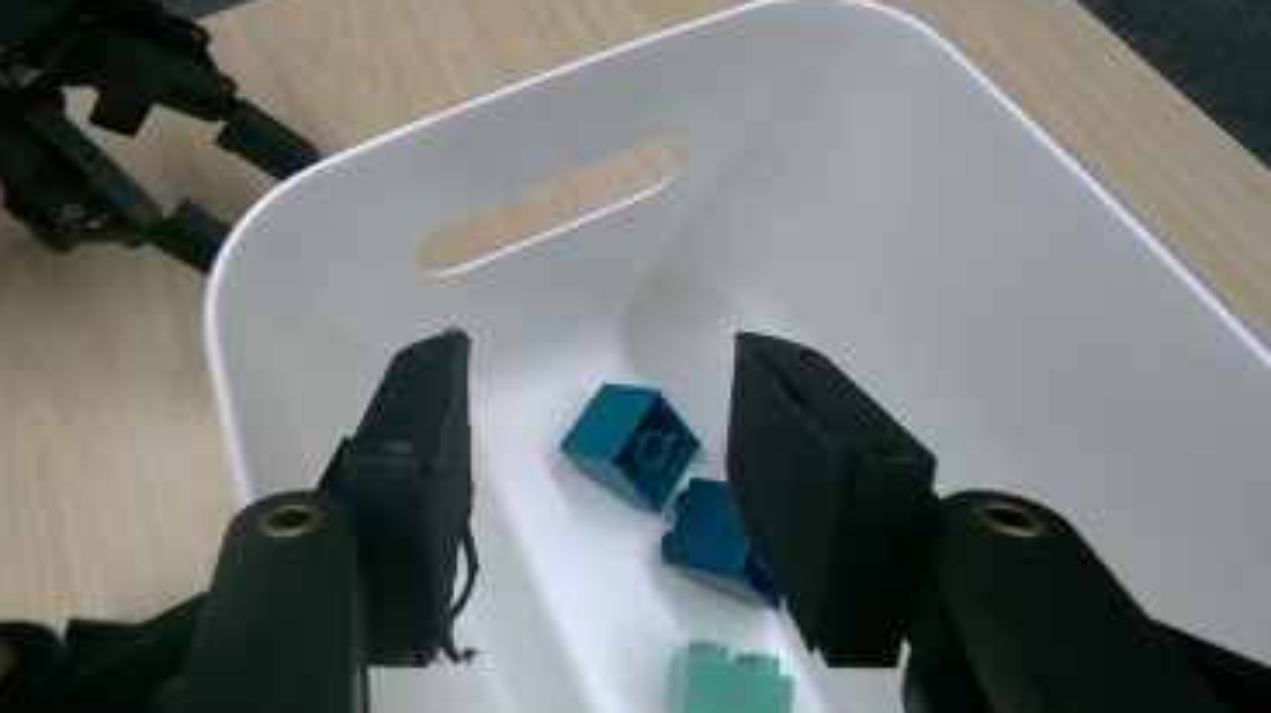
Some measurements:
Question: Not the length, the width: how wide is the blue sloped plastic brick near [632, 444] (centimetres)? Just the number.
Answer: 4

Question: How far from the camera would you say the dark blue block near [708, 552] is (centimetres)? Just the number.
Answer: 24

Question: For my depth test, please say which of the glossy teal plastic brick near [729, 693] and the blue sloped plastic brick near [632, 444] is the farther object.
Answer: blue sloped plastic brick

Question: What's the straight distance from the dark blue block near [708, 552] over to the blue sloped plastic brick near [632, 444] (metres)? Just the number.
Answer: 0.04

